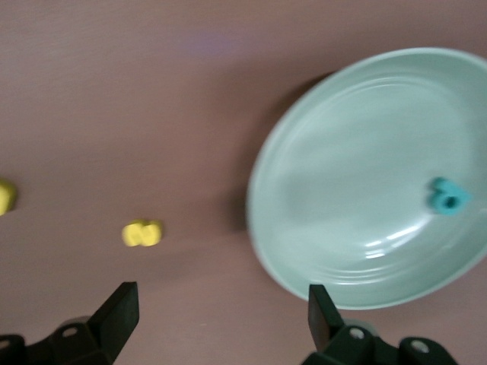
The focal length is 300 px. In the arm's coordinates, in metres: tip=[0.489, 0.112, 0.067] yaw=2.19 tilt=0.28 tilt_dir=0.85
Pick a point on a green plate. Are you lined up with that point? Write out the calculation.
Green plate: pixel (366, 174)
Where the gripper would land: (224, 225)
Gap right in the image: about 0.106 m
Gap up in the image: about 0.041 m
Image right, in the arm's axes = (cos(yaw), sin(yaw)) = (cos(2.19), sin(2.19)) = (-0.580, 0.814)
Image up, in the arm's axes = (-sin(yaw), cos(yaw)) = (-0.814, -0.580)
Move = gap right * image right + gap up * image up = 0.106 * (-0.580, 0.814) + 0.041 * (-0.814, -0.580) = (-0.095, 0.063) m
Target = tip + move = (0.489, 0.112) + (-0.095, 0.063) = (0.394, 0.175) m
Length of the move = sqrt((-0.095)^2 + 0.063^2) = 0.114 m
Lined up (within 0.02 m)? 0.114 >= 0.02, so no
